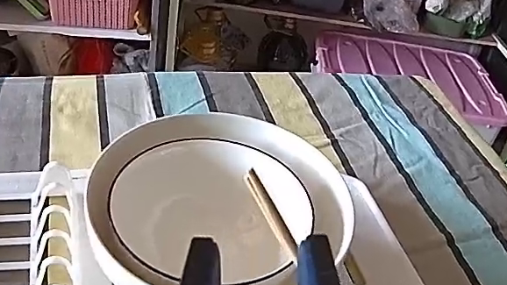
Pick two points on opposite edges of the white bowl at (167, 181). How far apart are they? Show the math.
True size: about 15.1 cm
Opposite edges: (86, 209), (353, 209)
Size in pixels = 353 - 86 = 267 px
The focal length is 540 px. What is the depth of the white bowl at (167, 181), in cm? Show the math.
Depth = focal length * true size / size in pixels = 540 * 15.1 / 267 = 30.5 cm
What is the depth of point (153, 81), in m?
0.52
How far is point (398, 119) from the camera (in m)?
0.54
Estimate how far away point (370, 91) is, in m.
0.58
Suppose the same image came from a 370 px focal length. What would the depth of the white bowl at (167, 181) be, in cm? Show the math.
Depth = focal length * true size / size in pixels = 370 * 15.1 / 267 = 20.9 cm
